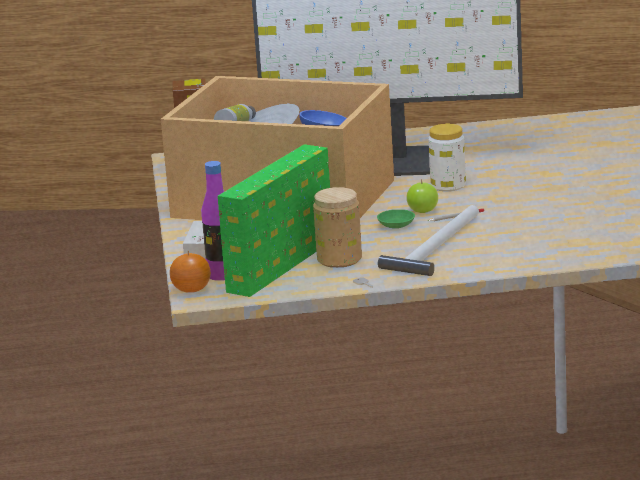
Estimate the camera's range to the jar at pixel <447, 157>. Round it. 4.3 meters.
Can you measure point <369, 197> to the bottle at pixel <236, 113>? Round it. 0.3 meters.
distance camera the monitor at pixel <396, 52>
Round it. 4.4 meters.
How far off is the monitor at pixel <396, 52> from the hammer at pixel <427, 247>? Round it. 0.6 meters.
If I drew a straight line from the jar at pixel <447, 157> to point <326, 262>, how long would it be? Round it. 0.5 meters.
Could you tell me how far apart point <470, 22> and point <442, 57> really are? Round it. 0.1 meters.
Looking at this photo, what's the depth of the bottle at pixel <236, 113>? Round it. 4.3 meters.
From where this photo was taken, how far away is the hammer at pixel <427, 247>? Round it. 4.0 meters.
